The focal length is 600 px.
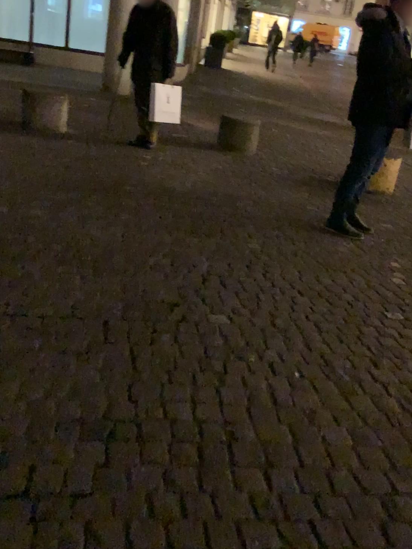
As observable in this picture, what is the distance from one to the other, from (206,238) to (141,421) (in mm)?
2060

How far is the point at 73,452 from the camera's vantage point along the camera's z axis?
1.81m

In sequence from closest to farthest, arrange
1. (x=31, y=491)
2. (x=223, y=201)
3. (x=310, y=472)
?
(x=31, y=491) → (x=310, y=472) → (x=223, y=201)

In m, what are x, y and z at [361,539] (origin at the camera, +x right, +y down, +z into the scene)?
(0.43, 0.73, 1.66)

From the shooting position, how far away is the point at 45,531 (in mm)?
1532

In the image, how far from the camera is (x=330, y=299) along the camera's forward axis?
3.25 meters

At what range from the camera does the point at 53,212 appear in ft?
13.1

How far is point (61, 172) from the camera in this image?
494cm

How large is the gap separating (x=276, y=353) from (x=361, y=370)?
37 cm

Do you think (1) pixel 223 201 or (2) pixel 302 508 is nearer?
(2) pixel 302 508

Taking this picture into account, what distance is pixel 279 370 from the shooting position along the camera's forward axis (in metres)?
2.45

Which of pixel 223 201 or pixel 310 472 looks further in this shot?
pixel 223 201

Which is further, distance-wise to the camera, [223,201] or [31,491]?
[223,201]

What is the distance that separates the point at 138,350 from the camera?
8.00 ft

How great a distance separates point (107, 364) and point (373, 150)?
8.98 ft

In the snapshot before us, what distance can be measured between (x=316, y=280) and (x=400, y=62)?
167 centimetres

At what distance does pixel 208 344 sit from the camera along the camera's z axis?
2564mm

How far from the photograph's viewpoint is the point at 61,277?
3020mm

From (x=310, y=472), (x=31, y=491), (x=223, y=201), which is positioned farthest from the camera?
(x=223, y=201)

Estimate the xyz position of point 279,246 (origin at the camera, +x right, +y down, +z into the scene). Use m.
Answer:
(0.49, -0.19, 3.96)

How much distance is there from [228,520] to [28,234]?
7.72ft

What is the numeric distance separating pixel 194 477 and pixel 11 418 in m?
0.61

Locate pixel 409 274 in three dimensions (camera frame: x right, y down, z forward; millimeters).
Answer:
(1321, 0, 3838)
